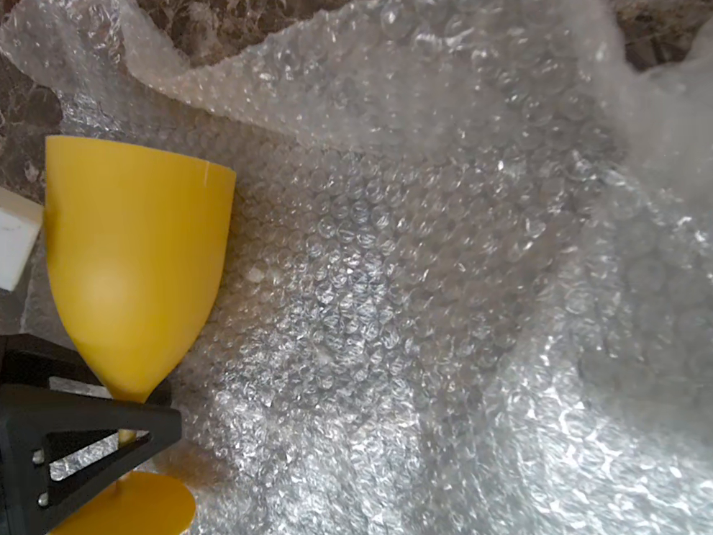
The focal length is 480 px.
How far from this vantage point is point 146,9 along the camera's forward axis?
294 millimetres

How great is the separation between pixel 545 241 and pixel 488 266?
2.3 centimetres

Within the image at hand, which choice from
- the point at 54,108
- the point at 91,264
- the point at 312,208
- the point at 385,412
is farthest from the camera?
the point at 54,108

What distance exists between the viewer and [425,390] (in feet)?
0.699

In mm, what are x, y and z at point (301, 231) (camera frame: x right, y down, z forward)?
(-28, -16, 243)

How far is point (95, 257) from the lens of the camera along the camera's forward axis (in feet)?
0.641

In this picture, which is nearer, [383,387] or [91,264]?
[91,264]

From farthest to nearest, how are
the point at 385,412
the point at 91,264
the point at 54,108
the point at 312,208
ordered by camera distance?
the point at 54,108 → the point at 312,208 → the point at 385,412 → the point at 91,264

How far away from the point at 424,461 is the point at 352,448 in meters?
0.035

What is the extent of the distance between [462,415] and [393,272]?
0.215ft

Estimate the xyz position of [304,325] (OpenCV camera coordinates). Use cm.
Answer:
(-2.6, 2.8, 23.9)

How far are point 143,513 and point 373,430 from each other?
0.411 ft

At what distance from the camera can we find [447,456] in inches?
8.17

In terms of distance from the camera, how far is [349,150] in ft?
0.770

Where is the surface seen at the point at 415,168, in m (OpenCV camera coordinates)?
(0.025, -0.039, 0.221)

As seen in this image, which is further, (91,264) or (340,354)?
(340,354)

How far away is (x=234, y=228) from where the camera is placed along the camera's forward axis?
25.9cm

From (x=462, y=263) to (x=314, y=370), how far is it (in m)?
0.086

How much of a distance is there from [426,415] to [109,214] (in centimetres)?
15.6

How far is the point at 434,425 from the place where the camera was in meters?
0.211

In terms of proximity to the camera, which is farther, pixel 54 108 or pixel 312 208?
pixel 54 108

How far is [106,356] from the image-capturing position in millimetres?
208

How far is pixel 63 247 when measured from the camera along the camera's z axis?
0.652ft
